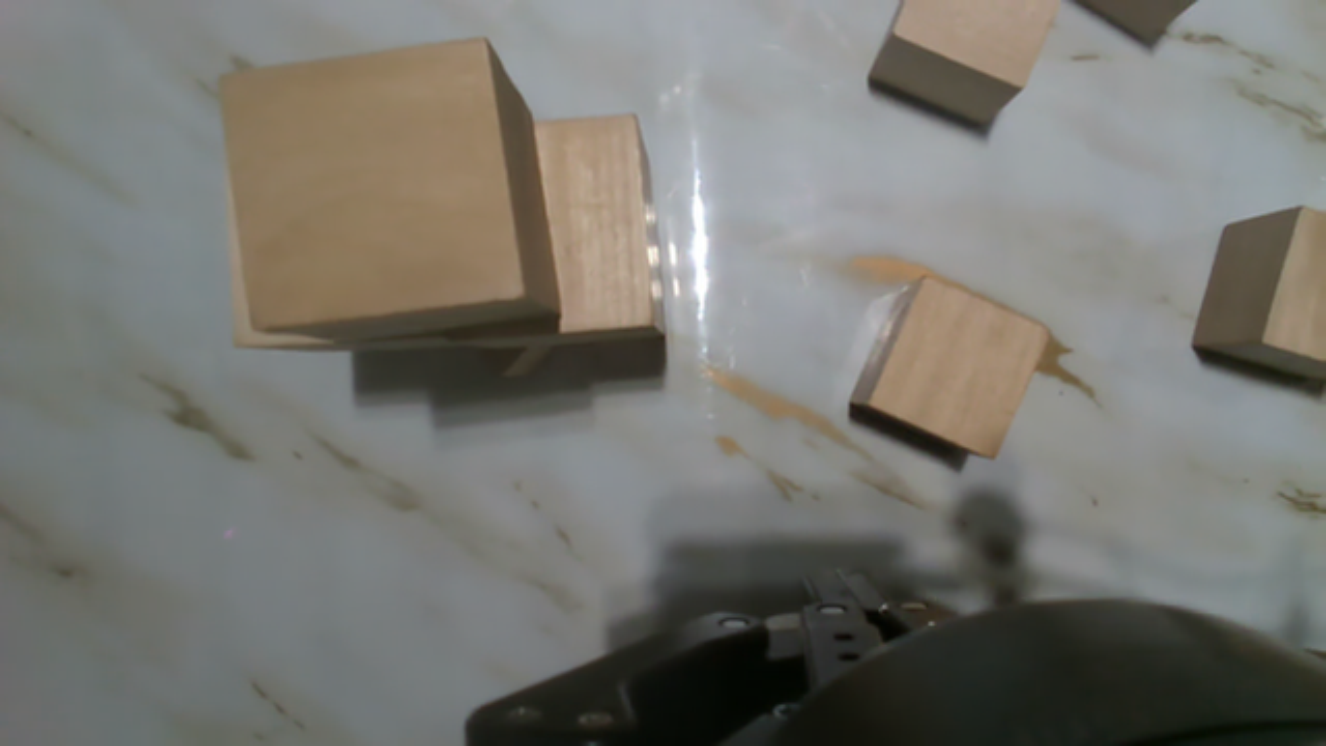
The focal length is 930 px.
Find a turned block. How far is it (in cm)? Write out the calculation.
Position in the image: (945, 380)
Edges: (922, 432), (981, 299)
Apparent size = √((981 − 922)² + (432 − 299)²) = 145 px
Real size ≈ 5.1 cm
Distance from the camera = focal length × real size / apparent size = 930 × 5.1 / 145 = 32.7 cm
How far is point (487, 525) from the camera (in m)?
0.381
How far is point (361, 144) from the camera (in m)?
0.207
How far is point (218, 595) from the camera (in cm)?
38.3
